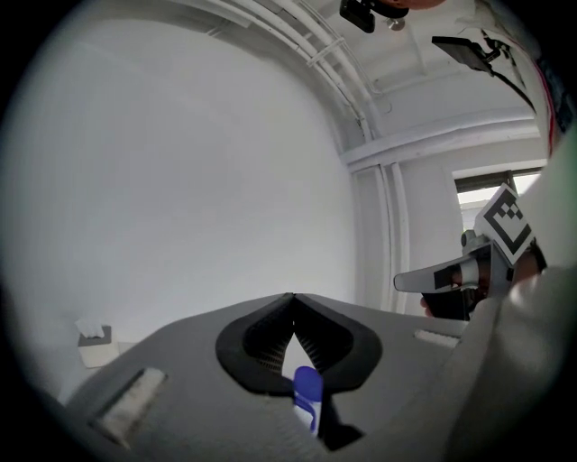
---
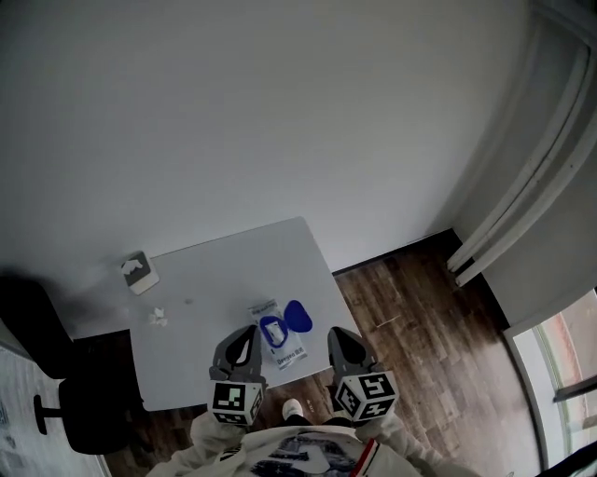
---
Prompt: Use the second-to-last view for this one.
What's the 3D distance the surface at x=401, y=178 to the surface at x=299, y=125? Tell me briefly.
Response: That's roughly 112.3cm.

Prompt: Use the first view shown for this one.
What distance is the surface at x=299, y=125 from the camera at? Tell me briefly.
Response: 88.9cm or so.

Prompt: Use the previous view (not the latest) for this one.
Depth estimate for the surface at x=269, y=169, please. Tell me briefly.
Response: About 65.6cm.

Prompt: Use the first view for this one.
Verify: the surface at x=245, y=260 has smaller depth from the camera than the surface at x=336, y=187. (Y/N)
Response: Y

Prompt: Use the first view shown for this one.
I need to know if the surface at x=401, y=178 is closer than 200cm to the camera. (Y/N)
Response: Y

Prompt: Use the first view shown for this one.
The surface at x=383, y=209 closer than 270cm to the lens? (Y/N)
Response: Y

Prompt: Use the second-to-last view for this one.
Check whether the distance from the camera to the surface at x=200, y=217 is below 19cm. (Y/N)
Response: N

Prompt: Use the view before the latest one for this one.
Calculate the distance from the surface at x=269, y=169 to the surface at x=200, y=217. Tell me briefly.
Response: Around 40.4cm, point to point.

